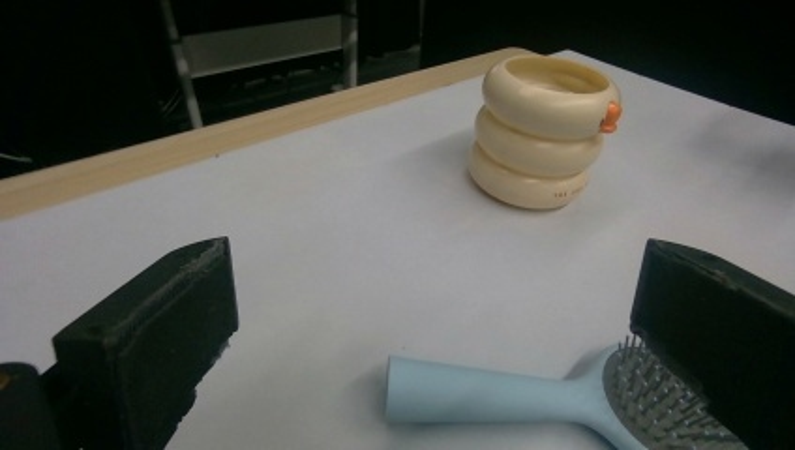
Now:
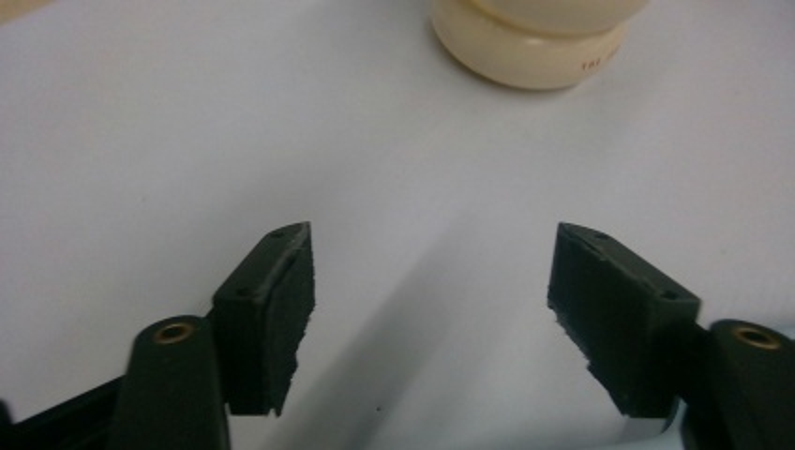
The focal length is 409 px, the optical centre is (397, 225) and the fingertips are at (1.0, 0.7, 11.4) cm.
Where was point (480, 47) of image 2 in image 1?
[494, 181]
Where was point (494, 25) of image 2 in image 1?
[501, 169]
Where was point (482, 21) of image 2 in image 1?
[495, 167]
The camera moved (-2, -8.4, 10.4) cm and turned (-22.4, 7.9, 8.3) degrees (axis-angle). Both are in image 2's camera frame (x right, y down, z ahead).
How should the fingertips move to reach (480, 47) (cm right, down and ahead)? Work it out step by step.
Same point in image 1: (494, 181)
Lens distortion: small
Without the rotation = (494, 181) rotated by (22.4, -7.9, -8.3) degrees = (424, -6)
Shift in x = 424 - 480 = -56 px
Pixels from centre = 424 - 397 = 27 px
Depth = (focal length * move right - pixels from centre * move ahead) / shift = (409 * (-2) - 27 * 10.4) / (-56) = (-818 - 280.8) / (-56) = -1098.8 / (-56) = 19.6 cm
Right of the camera = (x - centre x) * depth / focal length = (480 - 397) * 19.6 / 409 = 4.0 cm
Down from the camera = (y - centre y) * depth / focal length = (47 - 225) * 19.6 / 409 = -8.5 cm
From the fingertips = (right, down, depth) - fingertips = (4.0, -8.5, 19.6) - (1.0, 0.7, 11.4) = (3.0, -9.2, 8.2) cm
If I closed now, would that point be between the fingertips? no
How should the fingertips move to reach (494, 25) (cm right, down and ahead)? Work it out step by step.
Same point in image 1: (501, 169)
Lens distortion: small
Without the rotation = (501, 169) rotated by (22.4, -7.9, -8.3) degrees = (430, -22)
Shift in x = 430 - 494 = -64 px
Pixels from centre = 430 - 397 = 33 px
Depth = (focal length * move right - pixels from centre * move ahead) / shift = (409 * (-2) - 33 * 10.4) / (-64) = (-818 - 343.2) / (-64) = -1161.2 / (-64) = 18.1 cm
Right of the camera = (x - centre x) * depth / focal length = (494 - 397) * 18.1 / 409 = 4.3 cm
Down from the camera = (y - centre y) * depth / focal length = (25 - 225) * 18.1 / 409 = -8.9 cm
From the fingertips = (right, down, depth) - fingertips = (4.3, -8.9, 18.1) - (1.0, 0.7, 11.4) = (3.3, -9.6, 6.7) cm
If I closed now, would that point be between the fingertips? no
